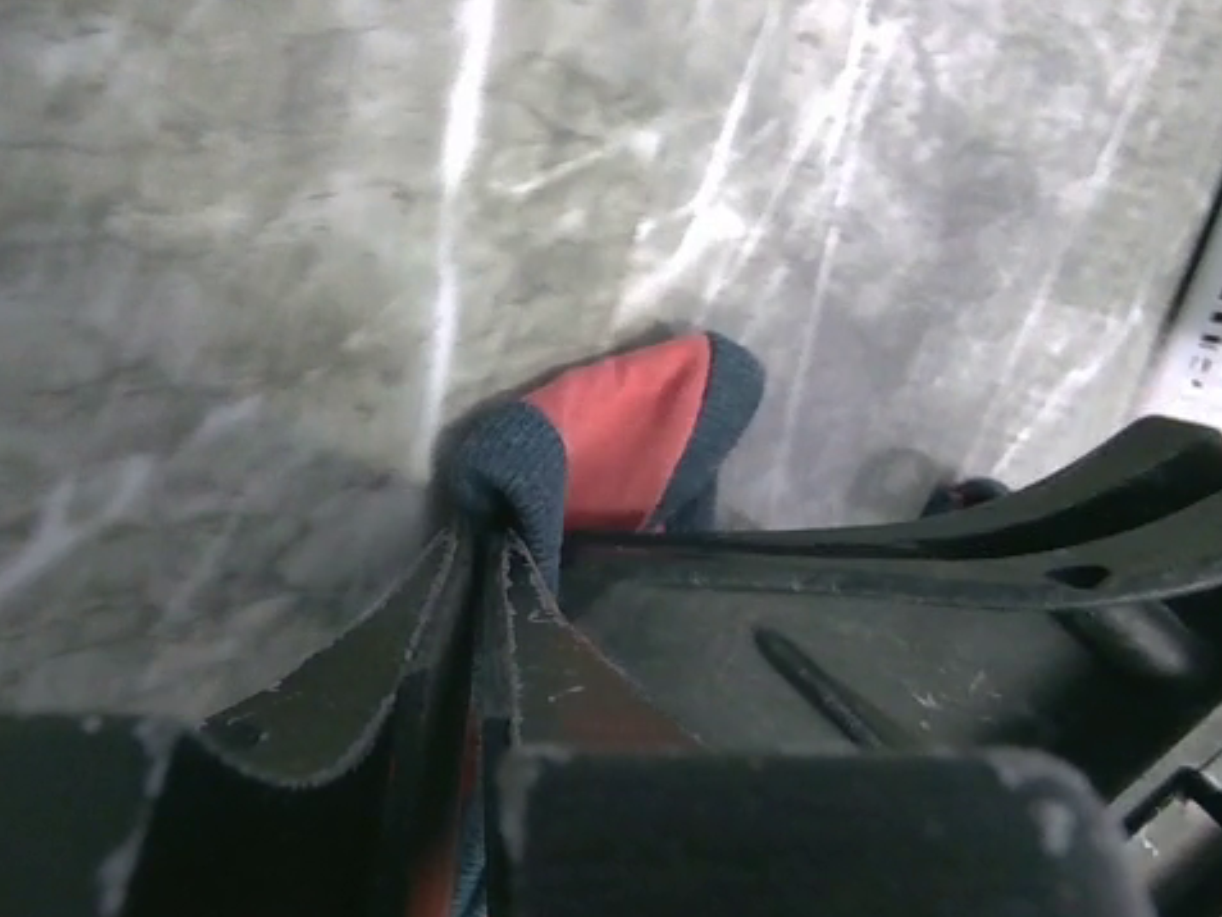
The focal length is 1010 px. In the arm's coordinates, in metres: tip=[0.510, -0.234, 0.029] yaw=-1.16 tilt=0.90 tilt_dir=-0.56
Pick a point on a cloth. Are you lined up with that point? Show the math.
Cloth: pixel (621, 441)
Where the gripper would land, going straight down: (431, 527)
Gap right in the picture: about 0.036 m
Gap up in the picture: about 0.006 m
Picture right, in the arm's axes = (cos(yaw), sin(yaw)) = (cos(-1.16), sin(-1.16)) = (0.399, -0.917)
Picture up, in the arm's axes = (-sin(yaw), cos(yaw)) = (0.917, 0.399)
Move = gap right * picture right + gap up * picture up = 0.036 * (0.399, -0.917) + 0.006 * (0.917, 0.399) = (0.020, -0.031) m
Target = tip + move = (0.510, -0.234) + (0.020, -0.031) = (0.530, -0.265) m
Distance to move = sqrt(0.020^2 + (-0.031)^2) = 0.037 m
Lined up (within 0.02 m)? 0.037 >= 0.02, so no
